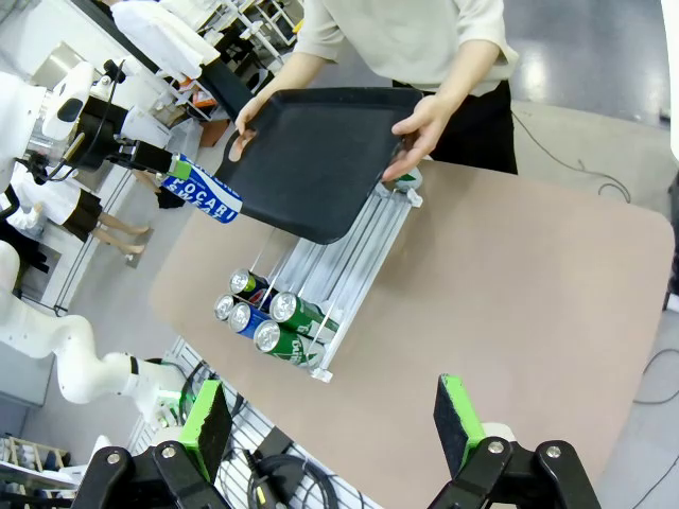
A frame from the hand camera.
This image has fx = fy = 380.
<question>Which one is closer to the lens, pixel <168, 95> or pixel <319, 172>, in this image?
[A] pixel <319, 172>
[B] pixel <168, 95></question>
<answer>A</answer>
<question>What's farther from the viewpoint: pixel <364, 189> or pixel <212, 255>?
[A] pixel <212, 255>
[B] pixel <364, 189></question>
<answer>A</answer>
<question>Need depth of pixel <208, 69> from the camera.
[A] 2205mm
[B] 9046mm
[C] 1089mm
[D] 4466mm</question>
<answer>A</answer>
<question>Let me know the depth of pixel <194, 51>.
[A] 404mm
[B] 880mm
[C] 4191mm
[D] 1921mm</question>
<answer>D</answer>
<question>What is the direct line distance between pixel <168, 95> and pixel <364, 189>?
[A] 1791mm
[B] 3756mm</question>
<answer>B</answer>
